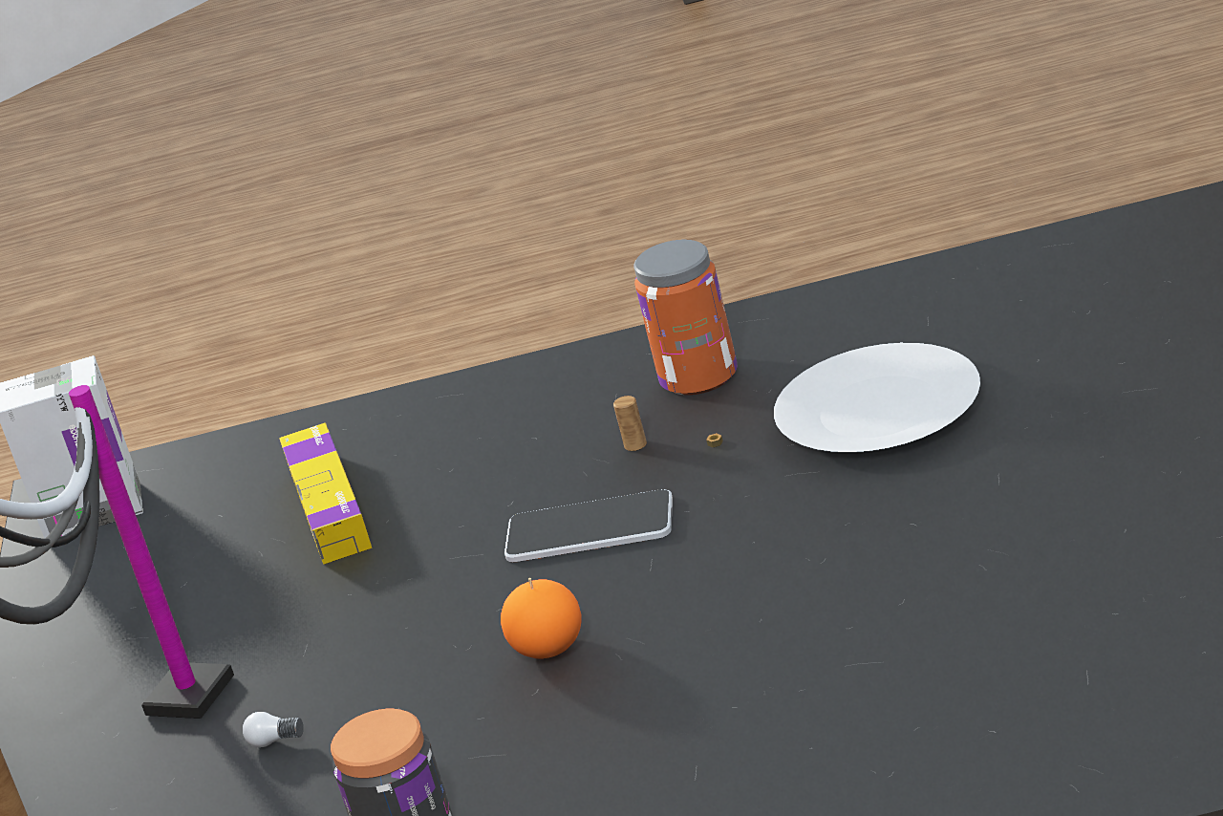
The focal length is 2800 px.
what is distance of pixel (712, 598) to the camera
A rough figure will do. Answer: About 2.4 m.
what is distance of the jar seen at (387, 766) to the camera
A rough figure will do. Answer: About 2.1 m.
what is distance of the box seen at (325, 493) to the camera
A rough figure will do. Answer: About 2.6 m.
